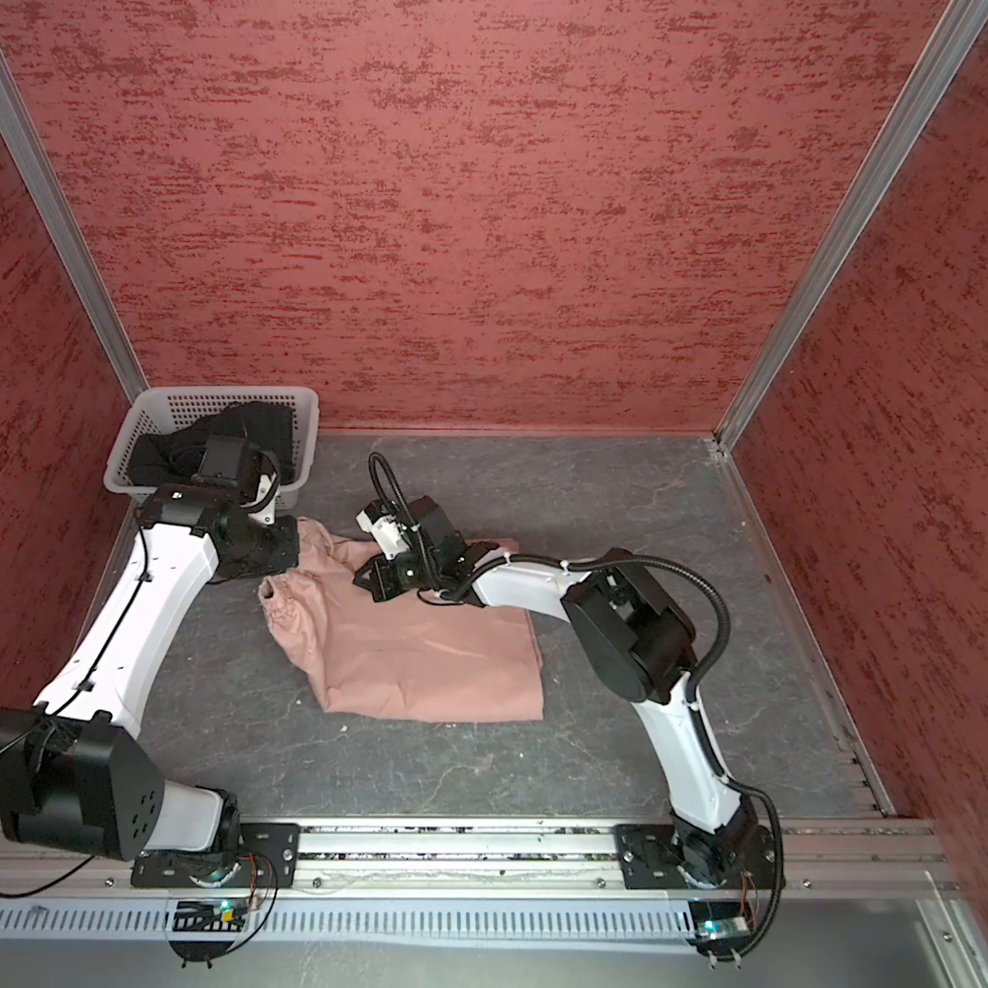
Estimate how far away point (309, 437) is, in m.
1.09
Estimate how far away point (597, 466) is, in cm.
118.8
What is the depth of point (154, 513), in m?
0.55
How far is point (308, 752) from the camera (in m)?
0.84
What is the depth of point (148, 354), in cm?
112.7
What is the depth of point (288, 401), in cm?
117.6
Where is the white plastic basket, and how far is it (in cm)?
(156, 411), 116.5 cm
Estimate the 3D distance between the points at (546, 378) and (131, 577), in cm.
87.0
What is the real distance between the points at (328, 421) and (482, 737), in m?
0.70
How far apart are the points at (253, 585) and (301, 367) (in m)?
0.53
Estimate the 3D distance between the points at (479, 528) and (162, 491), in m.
0.64
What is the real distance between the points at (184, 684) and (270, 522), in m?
0.35
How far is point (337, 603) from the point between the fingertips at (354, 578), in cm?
5.0
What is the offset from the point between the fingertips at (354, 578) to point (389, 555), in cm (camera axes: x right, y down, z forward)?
6.0, -4.6, -7.9
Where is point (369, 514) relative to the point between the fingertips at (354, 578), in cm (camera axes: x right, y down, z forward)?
2.8, -10.6, -5.2
